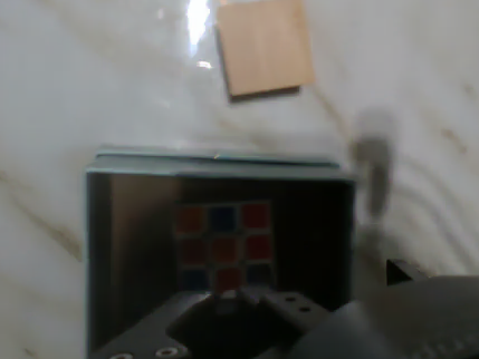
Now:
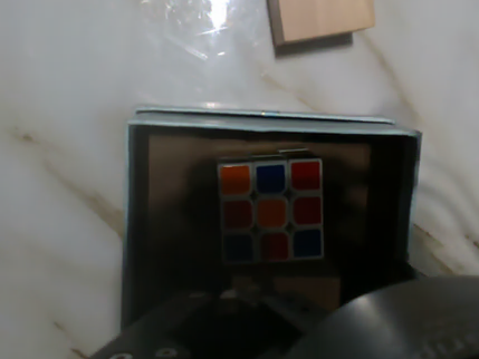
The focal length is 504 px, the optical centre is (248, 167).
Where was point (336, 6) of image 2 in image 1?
[280, 62]
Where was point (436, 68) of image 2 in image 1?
[379, 112]
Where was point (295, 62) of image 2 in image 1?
[248, 108]
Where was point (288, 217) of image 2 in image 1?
[240, 253]
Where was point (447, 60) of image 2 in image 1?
[389, 105]
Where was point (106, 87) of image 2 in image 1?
[72, 129]
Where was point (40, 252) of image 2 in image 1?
[9, 283]
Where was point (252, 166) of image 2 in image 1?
[205, 208]
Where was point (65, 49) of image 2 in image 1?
[33, 94]
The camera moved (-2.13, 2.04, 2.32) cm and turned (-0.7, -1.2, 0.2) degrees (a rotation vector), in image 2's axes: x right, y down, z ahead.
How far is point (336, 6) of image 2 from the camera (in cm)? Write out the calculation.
Match in image 1: (280, 62)
Lens distortion: small
Without the rotation = (280, 62) rotated by (0.7, 1.2, -0.2) degrees = (290, 55)
Parallax in y = 55 - 6 = 49 px
Pixels from centre = 55 - 167 = -112 px
Depth = (focal length * move down - pixels from centre * move ahead) / parallax = (504 * 2.04 - (-112) * 2.32) / 49 = (1028.16 - (-259.84)) / 49 = 1288 / 49 = 26.3 cm
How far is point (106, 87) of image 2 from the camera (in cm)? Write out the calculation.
Match in image 1: (72, 129)
Lens distortion: small
Without the rotation = (72, 129) rotated by (0.7, 1.2, -0.2) degrees = (83, 124)
Parallax in y = 124 - 87 = 37 px
Pixels from centre = 124 - 167 = -43 px
Depth = (focal length * move down - pixels from centre * move ahead) / parallax = (504 * 2.04 - (-43) * 2.32) / 37 = (1028.16 - (-99.76)) / 37 = 1127.92 / 37 = 30.5 cm
